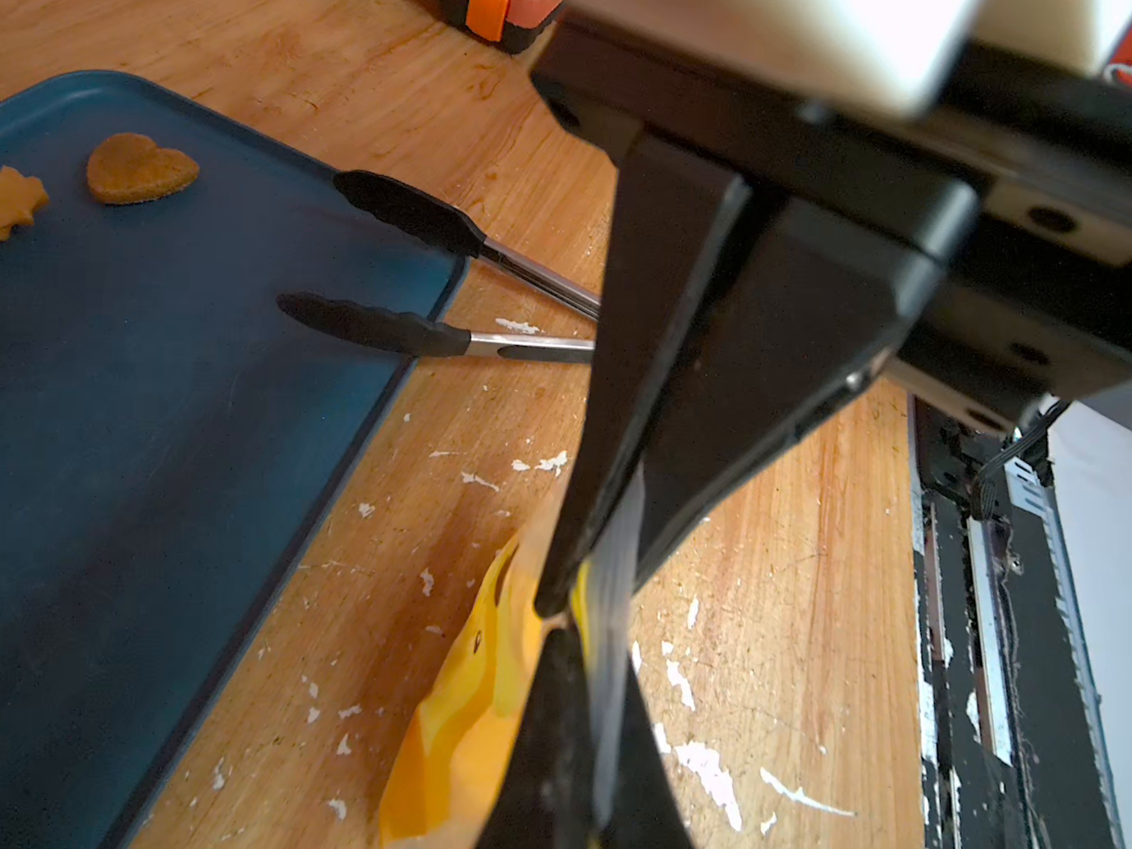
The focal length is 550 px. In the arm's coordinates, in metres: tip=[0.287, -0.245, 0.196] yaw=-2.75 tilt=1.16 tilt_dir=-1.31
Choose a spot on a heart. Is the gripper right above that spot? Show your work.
Heart: pixel (133, 170)
Spot straight below the gripper: (595, 656)
Error right in the image ≈ -0.227 m
Error up in the image ≈ 0.250 m
Image right, in the arm's axes = (cos(yaw), sin(yaw)) = (cos(-2.75), sin(-2.75)) = (-0.924, -0.382)
Image up, in the arm's axes = (-sin(yaw), cos(yaw)) = (0.382, -0.924)
Move = error right × image right + error up × image up = -0.227 × (-0.924, -0.382) + 0.250 × (0.382, -0.924) = (0.305, -0.144) m
New position = tip + move = (0.287, -0.245) + (0.305, -0.144) = (0.592, -0.389) m
Distance to move = √(0.305² + (-0.144)²) = 0.337 m
Lined up (within 0.02 m)? 0.337 ≥ 0.02, so no
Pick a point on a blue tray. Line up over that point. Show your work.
Blue tray: pixel (56, 526)
Spot straight below the gripper: (595, 656)
Error right in the image ≈ -0.177 m
Error up in the image ≈ 0.067 m
Image right, in the arm's axes = (cos(yaw), sin(yaw)) = (cos(-2.75), sin(-2.75)) = (-0.924, -0.382)
Image up, in the arm's axes = (-sin(yaw), cos(yaw)) = (0.382, -0.924)
Move = error right × image right + error up × image up = -0.177 × (-0.924, -0.382) + 0.067 × (0.382, -0.924) = (0.189, 0.006) m
New position = tip + move = (0.287, -0.245) + (0.189, 0.006) = (0.476, -0.239) m
Distance to move = √(0.189² + 0.006²) = 0.189 m
Lined up before moving (within 0.02 m)? 0.189 ≥ 0.02, so no
